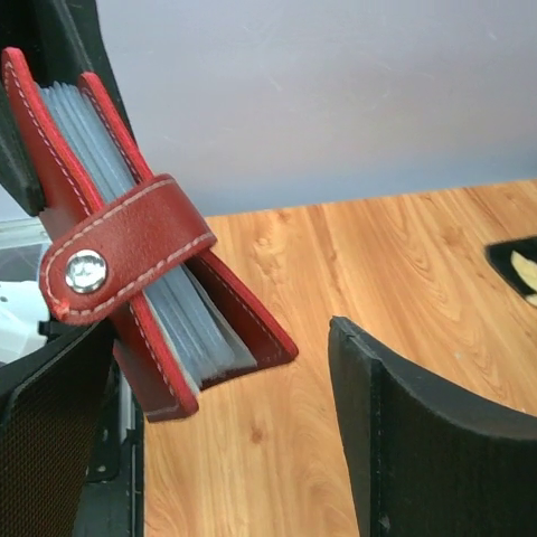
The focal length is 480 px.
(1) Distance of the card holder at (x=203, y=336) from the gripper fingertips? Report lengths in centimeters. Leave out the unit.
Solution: 2.8
